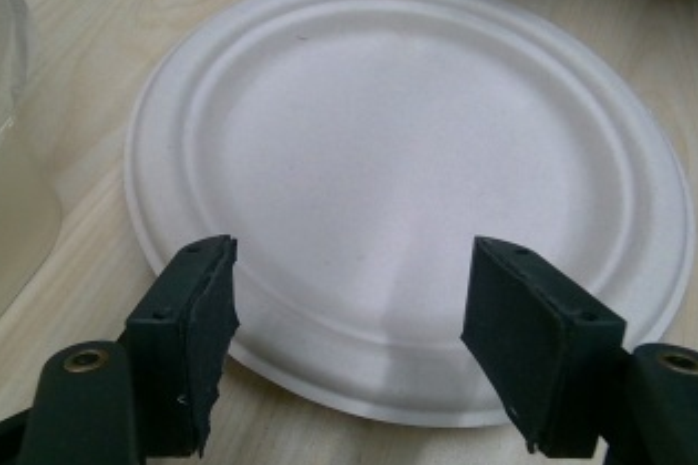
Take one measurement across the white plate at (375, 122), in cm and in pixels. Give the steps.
True span: about 17.9 cm
Edges: (129, 205), (690, 205)
Span in pixels = 690 - 129 = 561 px
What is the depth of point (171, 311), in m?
0.069
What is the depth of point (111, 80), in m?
0.176
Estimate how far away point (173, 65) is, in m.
0.167
